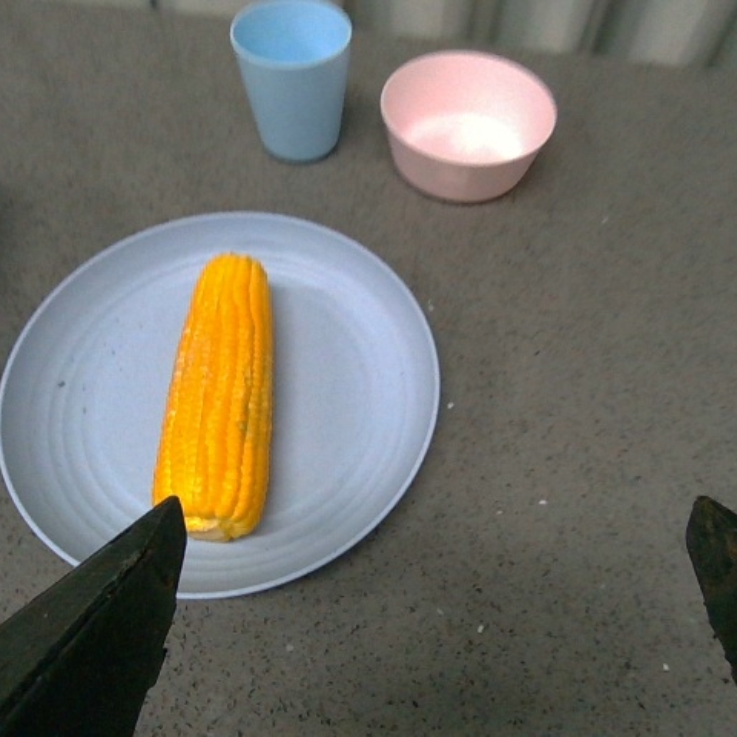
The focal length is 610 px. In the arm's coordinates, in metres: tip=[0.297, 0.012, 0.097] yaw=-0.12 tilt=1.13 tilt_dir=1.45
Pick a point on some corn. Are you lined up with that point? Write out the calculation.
Corn: at (212, 459)
Where the gripper would land if it went straight down: (382, 690)
Error right in the picture: about -0.077 m
Error up in the picture: about 0.082 m
Picture right, in the arm's axes = (cos(yaw), sin(yaw)) = (cos(-0.12), sin(-0.12)) = (0.993, -0.120)
Picture up, in the arm's axes = (-sin(yaw), cos(yaw)) = (0.120, 0.993)
Move = error right * picture right + error up * picture up = -0.077 * (0.993, -0.120) + 0.082 * (0.120, 0.993) = (-0.067, 0.091) m
New position = tip + move = (0.297, 0.012) + (-0.067, 0.091) = (0.230, 0.103) m
Distance to move = sqrt((-0.067)^2 + 0.091^2) = 0.113 m
Lined up (within 0.02 m)? 0.113 >= 0.02, so no
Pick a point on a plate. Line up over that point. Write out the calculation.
Plate: at (89, 367)
Where the gripper would land if it went straight down: (382, 690)
Error right in the picture: about -0.166 m
Error up in the picture: about 0.155 m
Picture right, in the arm's axes = (cos(yaw), sin(yaw)) = (cos(-0.12), sin(-0.12)) = (0.993, -0.120)
Picture up, in the arm's axes = (-sin(yaw), cos(yaw)) = (0.120, 0.993)
Move = error right * picture right + error up * picture up = -0.166 * (0.993, -0.120) + 0.155 * (0.120, 0.993) = (-0.146, 0.174) m
New position = tip + move = (0.297, 0.012) + (-0.146, 0.174) = (0.151, 0.186) m
Distance to move = sqrt((-0.146)^2 + 0.174^2) = 0.227 m
Lined up before the move (within 0.02 m)? 0.227 >= 0.02, so no
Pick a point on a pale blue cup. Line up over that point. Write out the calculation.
Pale blue cup: at (290, 45)
Where the gripper would land if it went straight down: (382, 690)
Error right in the picture: about -0.070 m
Error up in the picture: about 0.392 m
Picture right, in the arm's axes = (cos(yaw), sin(yaw)) = (cos(-0.12), sin(-0.12)) = (0.993, -0.120)
Picture up, in the arm's axes = (-sin(yaw), cos(yaw)) = (0.120, 0.993)
Move = error right * picture right + error up * picture up = -0.070 * (0.993, -0.120) + 0.392 * (0.120, 0.993) = (-0.022, 0.398) m
New position = tip + move = (0.297, 0.012) + (-0.022, 0.398) = (0.275, 0.410) m
Distance to move = sqrt((-0.022)^2 + 0.398^2) = 0.399 m
Lined up before the move (within 0.02 m)? 0.399 >= 0.02, so no
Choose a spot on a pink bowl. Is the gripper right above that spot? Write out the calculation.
Pink bowl: at (469, 115)
Where the gripper would land if it went straight down: (382, 690)
Error right in the picture: about 0.061 m
Error up in the picture: about 0.392 m
Picture right, in the arm's axes = (cos(yaw), sin(yaw)) = (cos(-0.12), sin(-0.12)) = (0.993, -0.120)
Picture up, in the arm's axes = (-sin(yaw), cos(yaw)) = (0.120, 0.993)
Move = error right * picture right + error up * picture up = 0.061 * (0.993, -0.120) + 0.392 * (0.120, 0.993) = (0.108, 0.382) m
New position = tip + move = (0.297, 0.012) + (0.108, 0.382) = (0.405, 0.394) m
Distance to move = sqrt(0.108^2 + 0.382^2) = 0.397 m
Lined up (within 0.02 m)? 0.397 >= 0.02, so no
